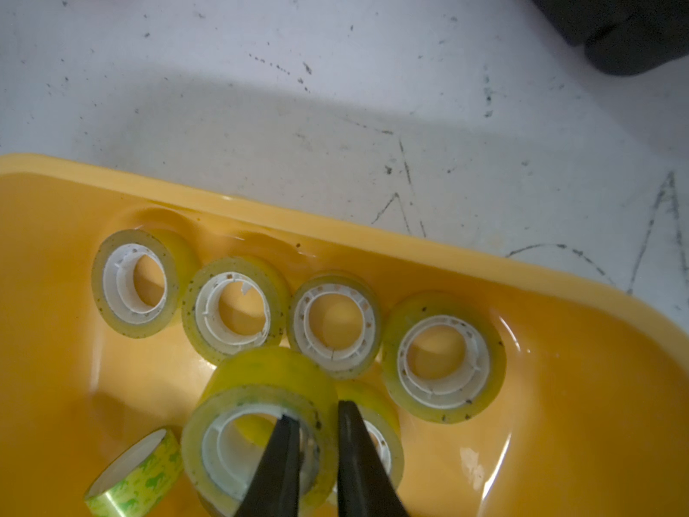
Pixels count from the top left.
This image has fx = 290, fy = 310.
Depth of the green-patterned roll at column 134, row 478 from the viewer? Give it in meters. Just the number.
0.120
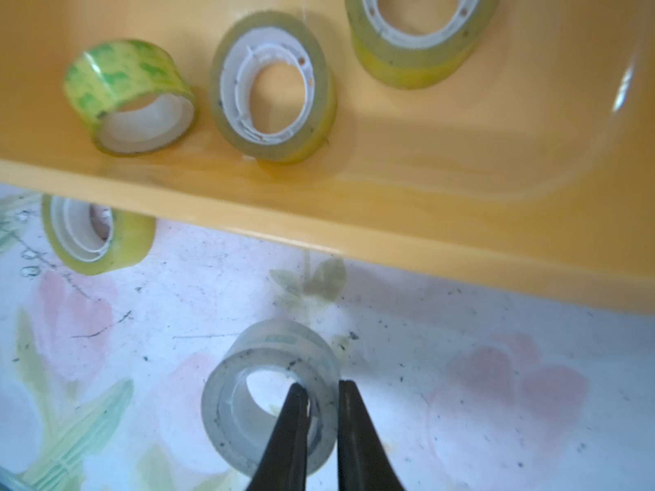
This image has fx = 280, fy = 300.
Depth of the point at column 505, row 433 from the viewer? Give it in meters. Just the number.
0.116
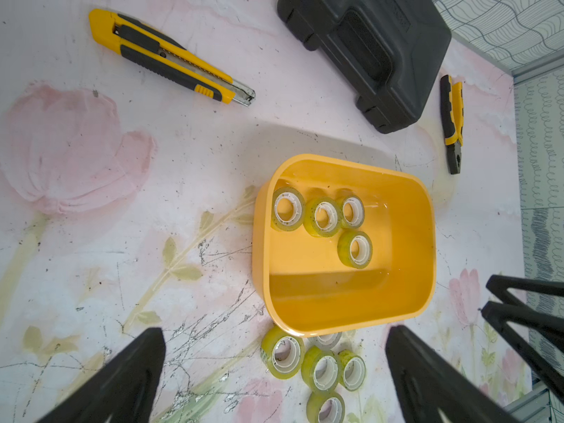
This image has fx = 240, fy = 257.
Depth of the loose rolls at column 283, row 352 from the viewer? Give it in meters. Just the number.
0.275
